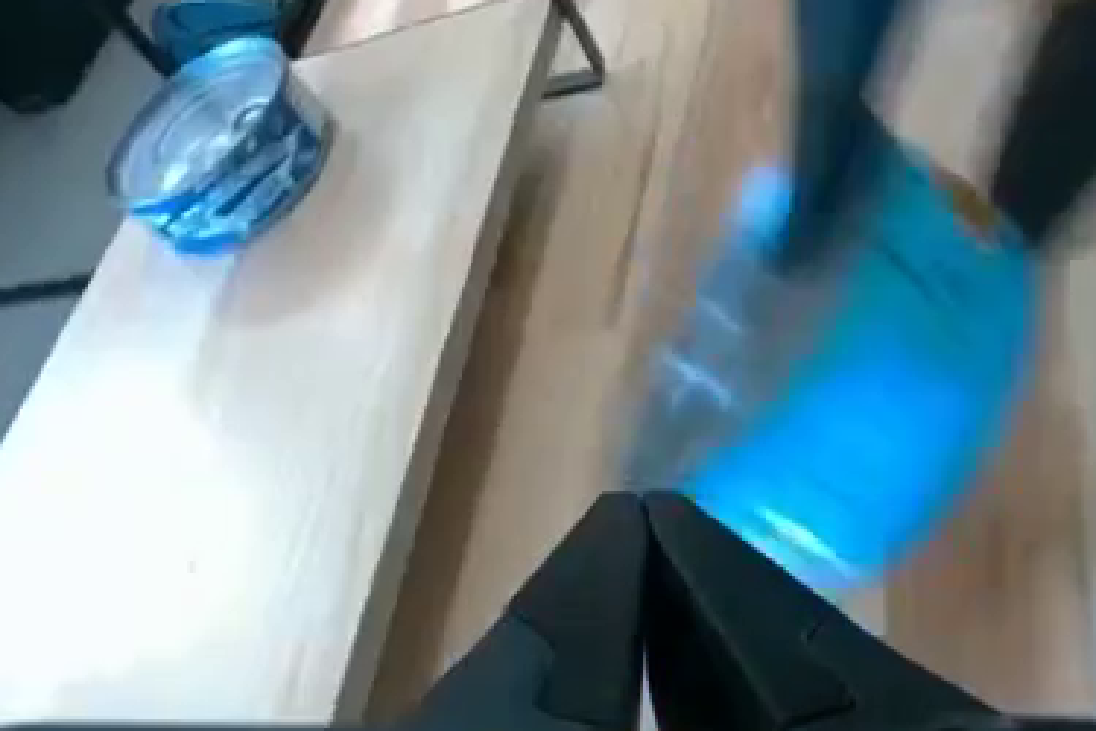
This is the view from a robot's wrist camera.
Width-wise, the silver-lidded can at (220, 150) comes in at 0.077 meters.
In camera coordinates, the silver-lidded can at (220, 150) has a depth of 0.337 meters.
